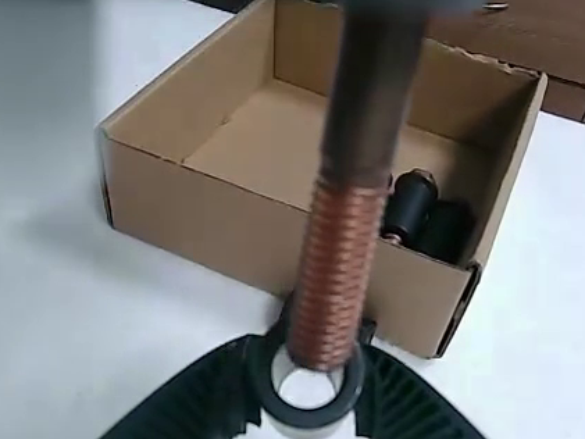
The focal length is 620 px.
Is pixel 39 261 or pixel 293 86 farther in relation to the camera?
pixel 293 86

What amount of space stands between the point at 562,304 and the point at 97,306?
0.23 metres

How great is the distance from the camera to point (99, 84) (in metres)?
0.43

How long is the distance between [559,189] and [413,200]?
0.381 ft

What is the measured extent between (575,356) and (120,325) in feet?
0.72

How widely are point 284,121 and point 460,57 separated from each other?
0.396 ft

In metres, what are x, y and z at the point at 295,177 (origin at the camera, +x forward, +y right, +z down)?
(0.389, 0.002, -0.026)

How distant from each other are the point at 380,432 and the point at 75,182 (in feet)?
0.95

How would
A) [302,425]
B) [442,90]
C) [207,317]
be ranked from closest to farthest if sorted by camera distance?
[302,425] < [207,317] < [442,90]

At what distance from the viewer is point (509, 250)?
35.1 cm

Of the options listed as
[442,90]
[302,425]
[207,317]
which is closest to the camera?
[302,425]

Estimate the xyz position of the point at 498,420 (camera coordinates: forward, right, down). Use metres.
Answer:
(0.269, 0.091, 0.089)

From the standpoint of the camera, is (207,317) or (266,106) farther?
(266,106)

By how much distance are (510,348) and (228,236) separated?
0.15 meters

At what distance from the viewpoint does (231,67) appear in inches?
15.79

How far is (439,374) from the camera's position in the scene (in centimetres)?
28.5

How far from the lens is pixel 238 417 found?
0.12 metres

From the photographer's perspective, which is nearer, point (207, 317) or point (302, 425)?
point (302, 425)

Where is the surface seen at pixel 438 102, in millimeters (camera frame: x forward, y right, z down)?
(418, 97, -78)

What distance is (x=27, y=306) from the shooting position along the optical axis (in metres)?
0.29

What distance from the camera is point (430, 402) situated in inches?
4.31

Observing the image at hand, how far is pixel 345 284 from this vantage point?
0.329 ft

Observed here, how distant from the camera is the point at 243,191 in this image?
276mm
